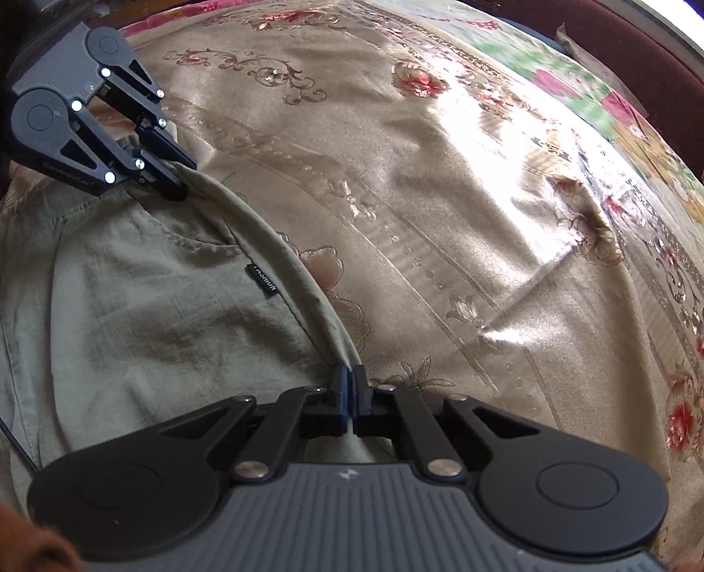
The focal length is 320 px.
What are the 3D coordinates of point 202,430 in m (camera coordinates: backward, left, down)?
(-0.070, 0.036, 0.033)

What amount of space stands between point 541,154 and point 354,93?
188 millimetres

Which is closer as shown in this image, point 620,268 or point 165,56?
point 620,268

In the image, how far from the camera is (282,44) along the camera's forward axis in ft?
1.002

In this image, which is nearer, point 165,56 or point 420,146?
point 420,146

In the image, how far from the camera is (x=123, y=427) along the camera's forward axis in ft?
0.413

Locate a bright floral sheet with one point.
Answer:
(616, 115)

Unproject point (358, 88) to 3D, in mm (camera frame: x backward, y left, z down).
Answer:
(-273, -11, -200)

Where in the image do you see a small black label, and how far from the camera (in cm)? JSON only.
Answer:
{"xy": [263, 282], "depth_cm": 16.9}

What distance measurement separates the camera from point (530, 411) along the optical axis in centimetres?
15.2

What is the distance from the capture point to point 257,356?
156 millimetres

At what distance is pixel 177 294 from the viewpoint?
0.161 m

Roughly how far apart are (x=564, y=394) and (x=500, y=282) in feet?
0.263

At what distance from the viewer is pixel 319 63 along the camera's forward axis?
0.290m

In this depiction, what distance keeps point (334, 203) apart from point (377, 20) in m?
0.428

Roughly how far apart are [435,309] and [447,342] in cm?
2.0

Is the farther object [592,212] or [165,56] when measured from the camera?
[165,56]

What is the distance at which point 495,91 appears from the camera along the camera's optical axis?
313mm

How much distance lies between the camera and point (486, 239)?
0.654 ft
